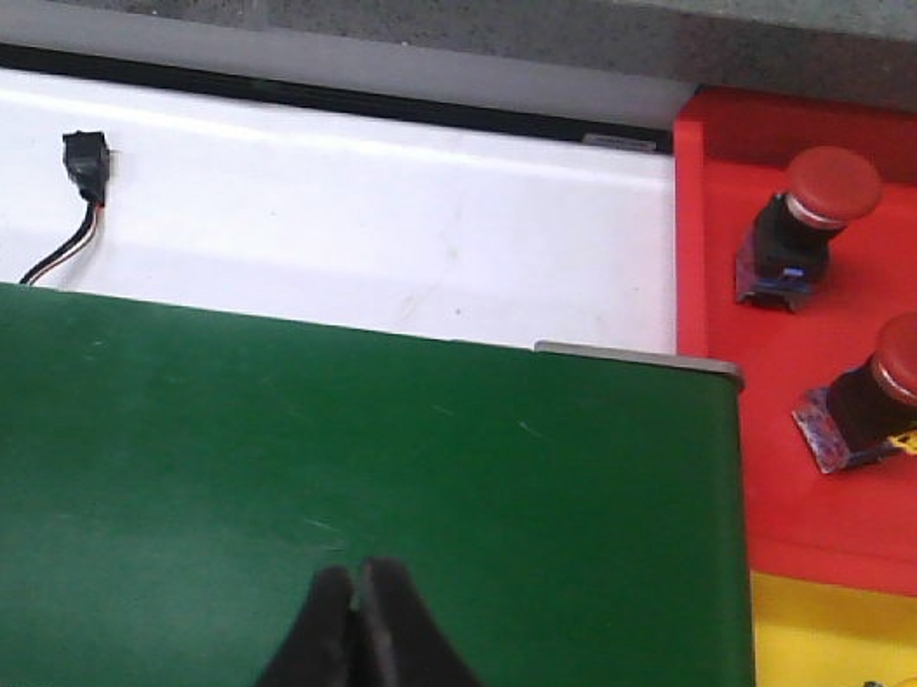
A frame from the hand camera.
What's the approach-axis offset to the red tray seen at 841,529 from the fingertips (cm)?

The approach depth from the fingertips to the red tray seen at 841,529 is about 22.6 centimetres.

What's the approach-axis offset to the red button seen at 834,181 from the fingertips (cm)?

The approach depth from the fingertips to the red button seen at 834,181 is about 26.9 centimetres.

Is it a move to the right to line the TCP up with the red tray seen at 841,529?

yes

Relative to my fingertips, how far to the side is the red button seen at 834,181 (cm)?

The left/right displacement of the red button seen at 834,181 relative to the tool tip is 19.3 centimetres right.

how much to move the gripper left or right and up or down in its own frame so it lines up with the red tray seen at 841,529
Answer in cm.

The alignment correction needed for the red tray seen at 841,529 in the gripper frame is 20.1 centimetres right and 10.9 centimetres down.

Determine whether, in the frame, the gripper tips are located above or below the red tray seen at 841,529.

In the frame, the gripper tips are below the red tray seen at 841,529.

